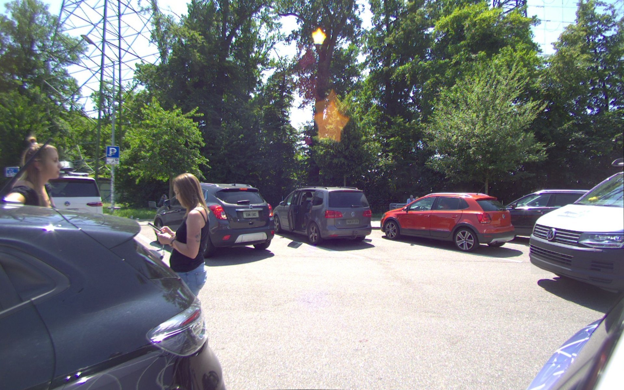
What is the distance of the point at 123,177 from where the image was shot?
30250 mm

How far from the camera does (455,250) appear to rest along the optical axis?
837cm

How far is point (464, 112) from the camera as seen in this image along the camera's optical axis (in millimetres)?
17582

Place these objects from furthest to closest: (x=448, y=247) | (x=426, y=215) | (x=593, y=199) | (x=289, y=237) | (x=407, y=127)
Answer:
(x=407, y=127)
(x=289, y=237)
(x=426, y=215)
(x=448, y=247)
(x=593, y=199)

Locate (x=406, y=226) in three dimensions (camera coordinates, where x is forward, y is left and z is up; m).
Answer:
(9.87, -3.02, -1.04)

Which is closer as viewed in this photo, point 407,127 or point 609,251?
point 609,251

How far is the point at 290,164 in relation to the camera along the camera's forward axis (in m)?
27.6

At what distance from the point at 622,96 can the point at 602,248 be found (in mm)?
26592

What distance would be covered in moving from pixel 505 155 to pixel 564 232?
12.1 meters

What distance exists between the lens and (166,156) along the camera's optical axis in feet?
59.4

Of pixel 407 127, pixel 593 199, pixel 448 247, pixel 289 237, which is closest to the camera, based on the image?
pixel 593 199

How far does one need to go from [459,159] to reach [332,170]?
25.0ft

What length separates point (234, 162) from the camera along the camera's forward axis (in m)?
26.6

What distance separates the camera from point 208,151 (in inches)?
1066

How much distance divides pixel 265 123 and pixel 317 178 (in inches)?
250

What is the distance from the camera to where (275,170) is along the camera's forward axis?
1171 inches

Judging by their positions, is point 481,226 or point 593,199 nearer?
point 593,199

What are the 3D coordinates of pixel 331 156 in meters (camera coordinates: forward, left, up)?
(18.05, -1.35, 1.88)

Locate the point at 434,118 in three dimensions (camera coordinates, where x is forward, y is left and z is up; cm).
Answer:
(2262, -887, 489)

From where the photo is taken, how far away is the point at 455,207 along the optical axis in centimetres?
874

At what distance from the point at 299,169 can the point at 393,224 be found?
1859 cm

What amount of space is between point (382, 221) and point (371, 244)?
1.91 meters
